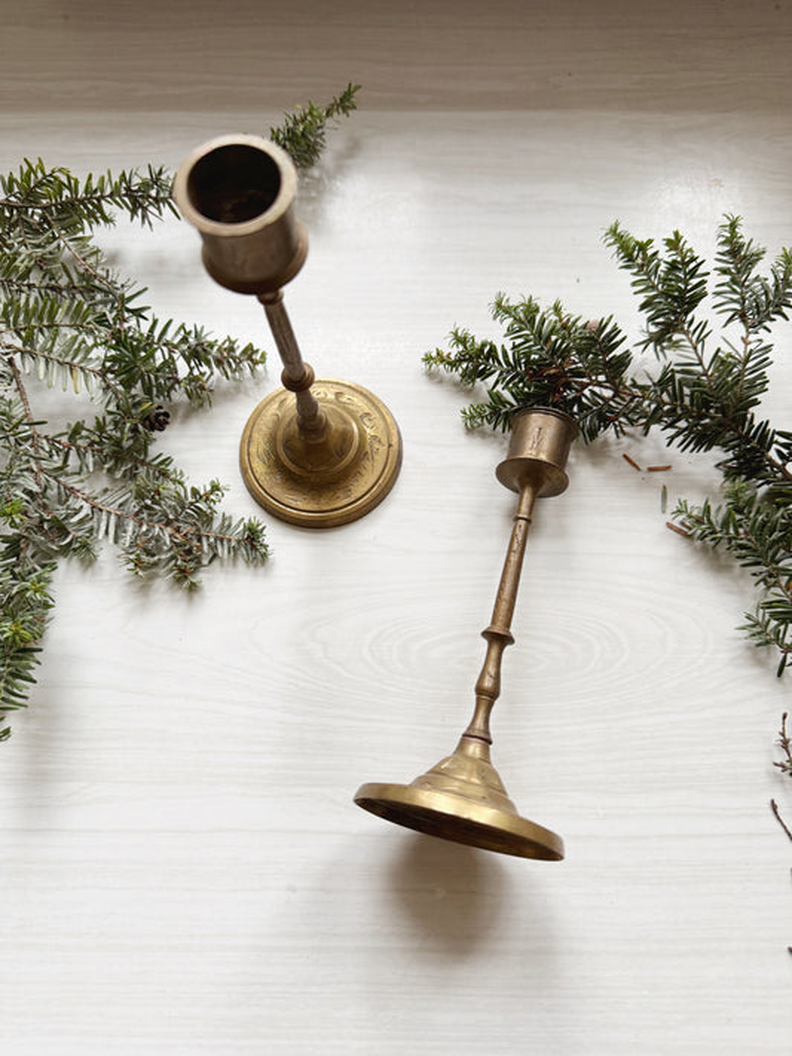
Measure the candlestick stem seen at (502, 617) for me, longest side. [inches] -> 4.4in
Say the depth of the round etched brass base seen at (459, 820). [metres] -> 0.484m
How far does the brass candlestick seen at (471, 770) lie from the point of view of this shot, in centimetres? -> 48.6cm
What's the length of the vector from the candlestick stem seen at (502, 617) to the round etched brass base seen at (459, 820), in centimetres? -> 8.7cm
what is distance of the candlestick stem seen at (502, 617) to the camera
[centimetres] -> 50.7cm
